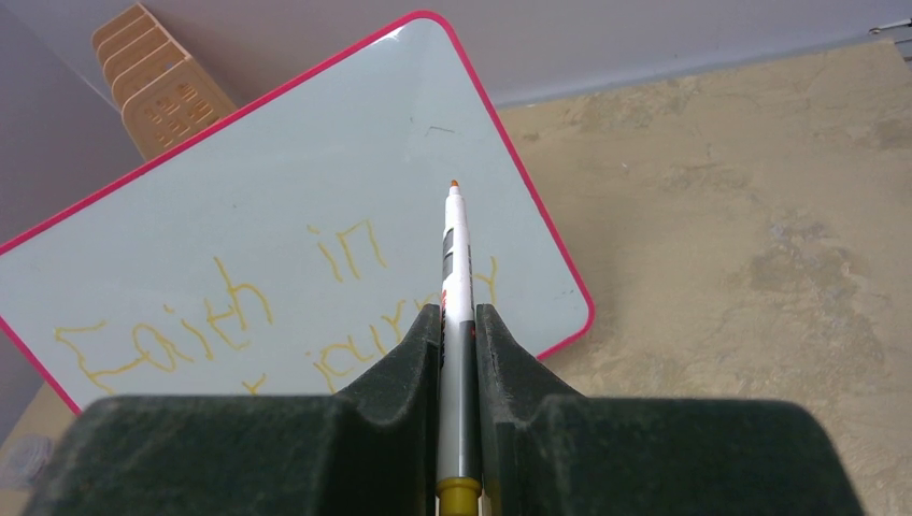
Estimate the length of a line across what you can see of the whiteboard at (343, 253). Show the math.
Actual size ≈ 41.6 cm
Edges: (64, 397), (519, 163)
Size in the image = √((519 - 64)² + (397 - 163)²) = 512 px
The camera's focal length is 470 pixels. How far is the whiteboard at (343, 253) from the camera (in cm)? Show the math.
Distance from the camera = focal length × actual size / size in the image = 470 × 41.6 / 512 = 38.2 cm
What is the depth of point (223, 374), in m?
0.387
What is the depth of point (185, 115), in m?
0.446
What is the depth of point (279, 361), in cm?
39.0
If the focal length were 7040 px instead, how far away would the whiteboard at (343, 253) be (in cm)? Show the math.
Distance from the camera = focal length × actual size / size in the image = 7040 × 41.6 / 512 = 572.0 cm
